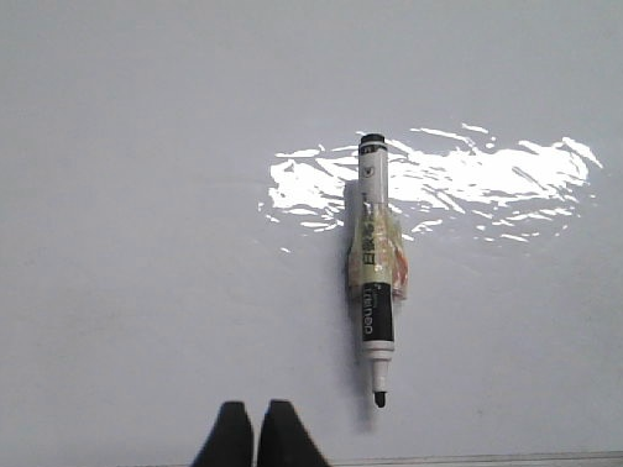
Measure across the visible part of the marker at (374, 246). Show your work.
Actual size ≈ 13.6 cm
Edge pixels: (371, 134), (380, 406)
Size in pixels = √((380 − 371)² + (406 − 134)²) = 272 px
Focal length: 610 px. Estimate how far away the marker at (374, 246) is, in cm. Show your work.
Depth = focal length × actual size ÷ size in pixels = 610 × 13.6 ÷ 272 = 30.5 cm
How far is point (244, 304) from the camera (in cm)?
31.2
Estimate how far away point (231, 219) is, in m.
0.33
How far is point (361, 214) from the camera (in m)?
0.30
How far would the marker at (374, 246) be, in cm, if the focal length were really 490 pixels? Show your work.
Depth = focal length × actual size ÷ size in pixels = 490 × 13.6 ÷ 272 = 24.5 cm
